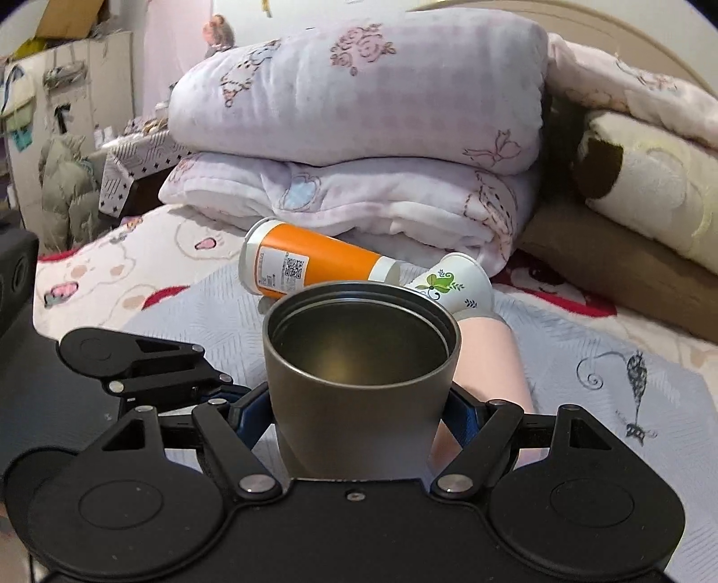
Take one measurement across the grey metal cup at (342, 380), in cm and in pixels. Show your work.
Actual size ≈ 6.0 cm
Edge pixels: (268, 380), (451, 380)
Size in the image = 451 - 268 = 183 px
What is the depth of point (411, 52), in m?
0.265
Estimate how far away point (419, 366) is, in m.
0.133
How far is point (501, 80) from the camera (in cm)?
25.0
